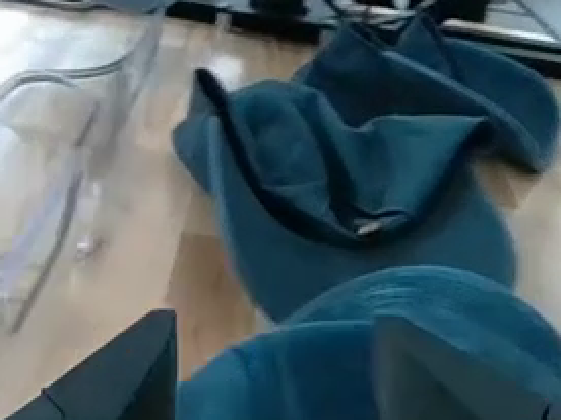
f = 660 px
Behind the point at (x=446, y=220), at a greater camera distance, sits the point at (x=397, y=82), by 122 mm.
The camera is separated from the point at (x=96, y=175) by 409 mm.
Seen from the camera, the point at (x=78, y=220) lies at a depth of 364 mm.
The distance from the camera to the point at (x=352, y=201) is 391 mm.
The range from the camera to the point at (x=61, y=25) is 639 mm.
